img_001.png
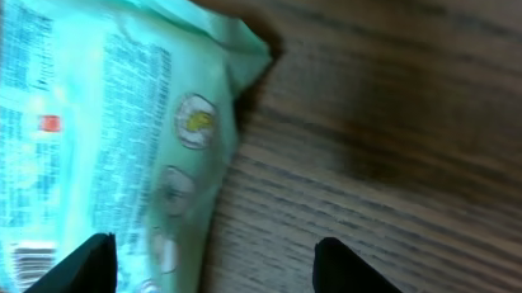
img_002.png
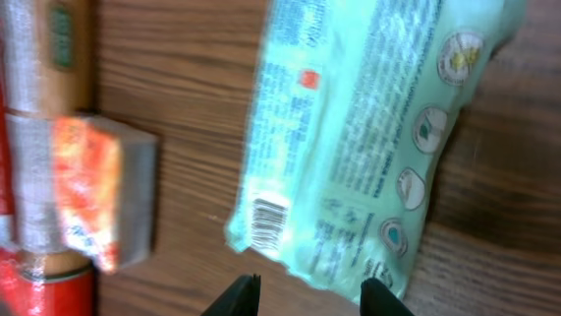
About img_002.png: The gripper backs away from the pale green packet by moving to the left.
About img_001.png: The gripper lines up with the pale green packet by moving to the left.
